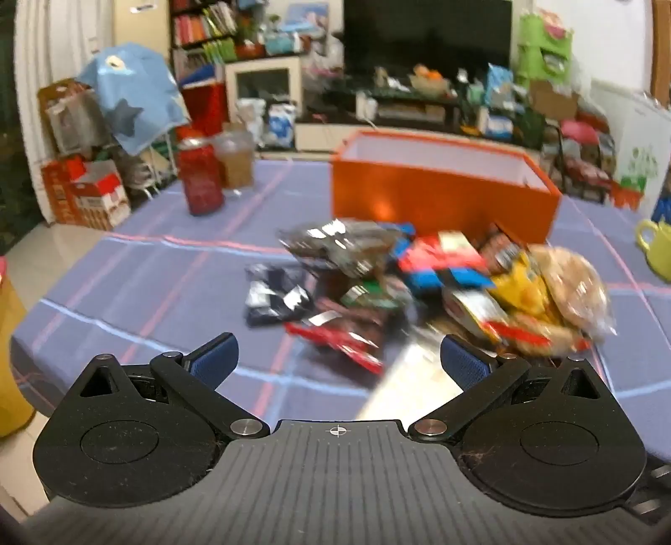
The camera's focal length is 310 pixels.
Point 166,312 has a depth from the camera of 29.6 cm.
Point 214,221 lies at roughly 45.5 cm from the camera.
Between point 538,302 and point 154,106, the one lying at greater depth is point 154,106.
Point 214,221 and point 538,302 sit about 44.6 cm from each other.
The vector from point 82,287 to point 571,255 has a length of 59.5 cm.
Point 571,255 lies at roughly 25.0 cm from the camera.
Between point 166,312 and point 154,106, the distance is 128.7 cm.
